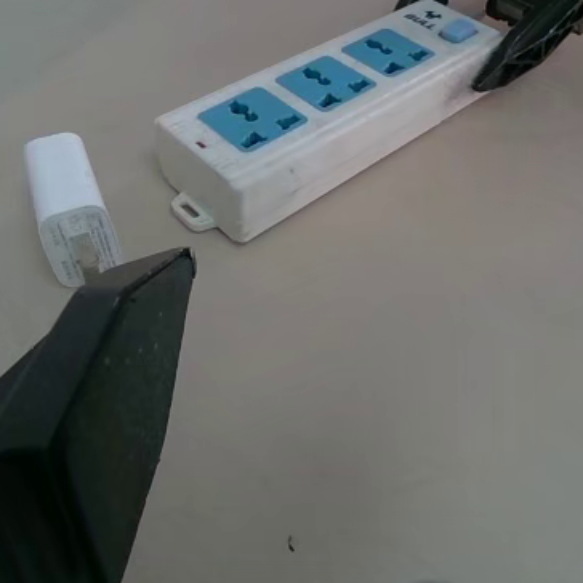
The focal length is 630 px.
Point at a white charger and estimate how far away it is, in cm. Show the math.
Position in the image: (76, 228)
Opposite edges: (38, 219), (101, 197)
Span in the image = √((101 - 38)² + (219 - 197)²) = 67 px
Real span ≈ 2.3 cm
Distance = focal length × real span / span in the image = 630 × 2.3 / 67 = 21.6 cm
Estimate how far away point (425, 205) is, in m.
0.276
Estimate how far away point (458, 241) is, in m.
0.263
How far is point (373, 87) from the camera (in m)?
0.286
